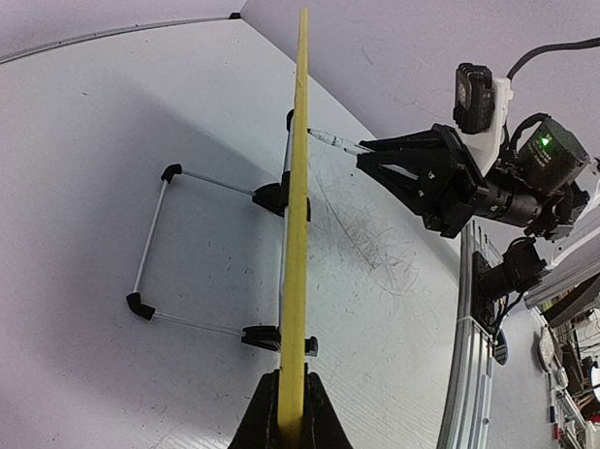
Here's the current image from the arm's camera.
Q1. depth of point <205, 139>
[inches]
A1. 14.8

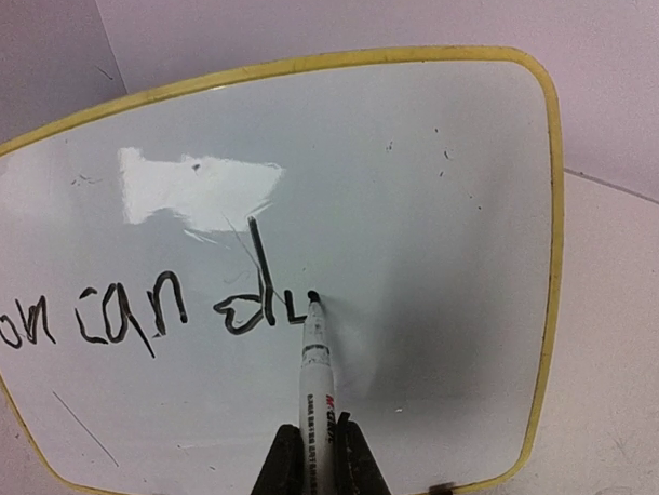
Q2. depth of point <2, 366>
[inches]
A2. 5.6

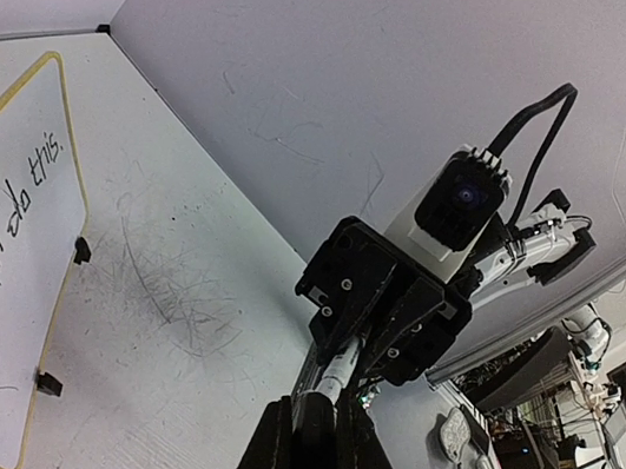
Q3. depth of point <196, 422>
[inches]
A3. 16.0

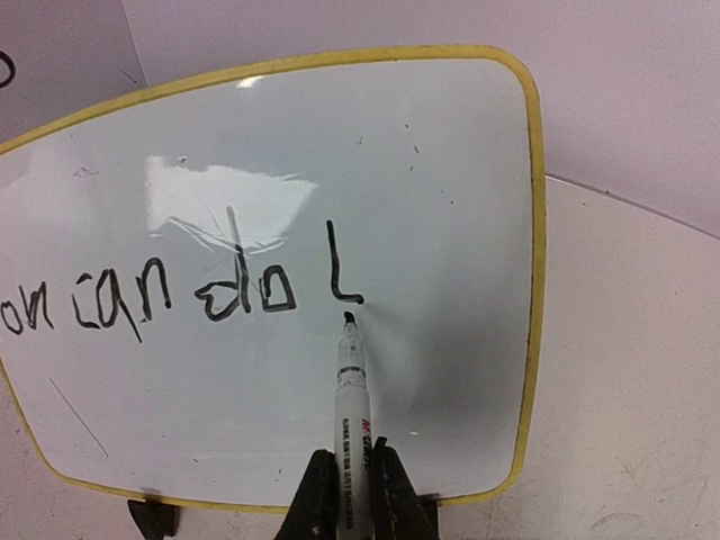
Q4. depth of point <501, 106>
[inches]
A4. 4.7

